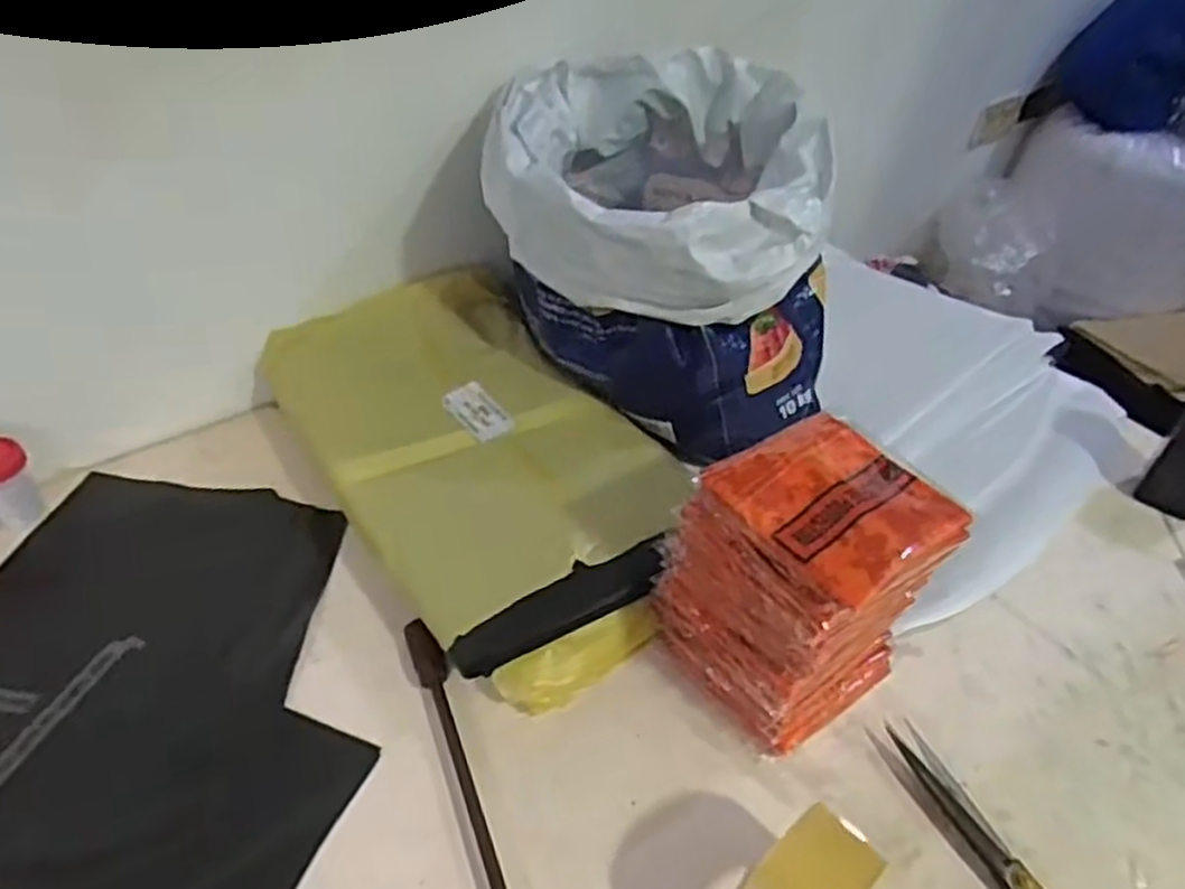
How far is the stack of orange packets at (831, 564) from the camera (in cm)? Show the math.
Opposite edges: (882, 452), (708, 694)
Actual size ≈ 20.9 cm
Size in the image = √((882 − 708)² + (694 − 452)²) = 298 px
Focal length ≈ 830 px
Depth = focal length × actual size / size in the image = 830 × 20.9 / 298 = 58.2 cm
